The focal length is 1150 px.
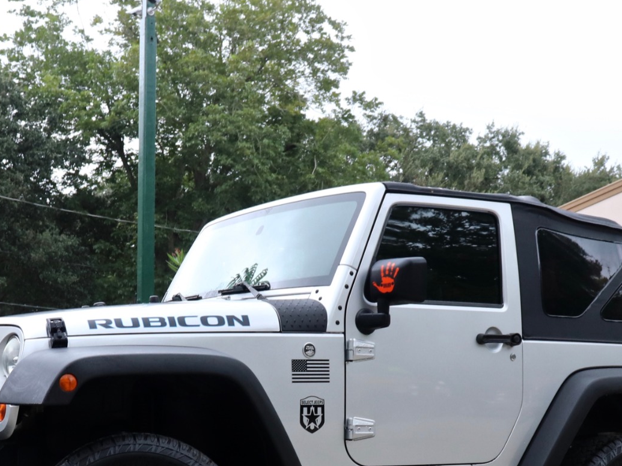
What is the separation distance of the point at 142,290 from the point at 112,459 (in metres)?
6.00

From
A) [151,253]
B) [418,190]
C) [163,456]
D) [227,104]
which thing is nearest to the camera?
[163,456]

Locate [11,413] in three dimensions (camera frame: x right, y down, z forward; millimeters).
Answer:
(-1299, 788, 5127)

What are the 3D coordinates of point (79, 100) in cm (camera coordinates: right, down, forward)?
(-744, -426, 3838)

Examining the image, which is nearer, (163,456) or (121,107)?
(163,456)

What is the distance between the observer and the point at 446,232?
6.27m

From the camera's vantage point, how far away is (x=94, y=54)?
131ft

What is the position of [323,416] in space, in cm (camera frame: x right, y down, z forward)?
(6, 88, 552)

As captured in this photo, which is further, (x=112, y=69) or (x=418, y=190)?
(x=112, y=69)

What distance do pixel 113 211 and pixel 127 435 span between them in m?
35.4

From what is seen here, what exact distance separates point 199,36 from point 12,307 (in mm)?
10786

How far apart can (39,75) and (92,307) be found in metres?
37.6

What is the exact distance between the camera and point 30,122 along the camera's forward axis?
38464 millimetres

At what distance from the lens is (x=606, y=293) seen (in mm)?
6813

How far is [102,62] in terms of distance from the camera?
40106 millimetres

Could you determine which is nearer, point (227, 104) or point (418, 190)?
point (418, 190)

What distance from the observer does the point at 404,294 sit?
17.7 ft

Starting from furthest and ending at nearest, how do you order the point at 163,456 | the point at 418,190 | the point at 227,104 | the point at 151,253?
the point at 227,104, the point at 151,253, the point at 418,190, the point at 163,456

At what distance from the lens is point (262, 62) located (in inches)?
1556

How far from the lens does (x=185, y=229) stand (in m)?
38.5

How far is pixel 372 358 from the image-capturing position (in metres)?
5.69

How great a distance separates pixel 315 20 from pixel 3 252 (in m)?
13.1

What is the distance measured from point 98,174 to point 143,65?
95.8ft
